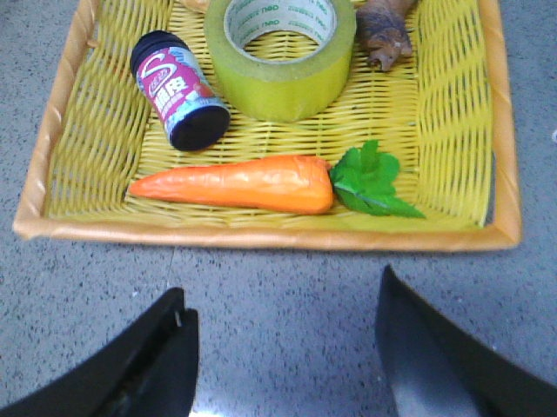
The straight-line distance between the gripper tips and the carrot at (x=281, y=182) is 16.4 cm.
The left/right gap between the gripper fingers and the yellow basket at (x=438, y=112) measures 11.3 cm to the right.
Relative to the jaws, the side-to-side position of the tape at (x=291, y=90) is 0.6 cm to the right.
In the gripper's own frame, the yellow basket at (x=438, y=112)'s up/down displacement from the approach line is 2.0 cm up.
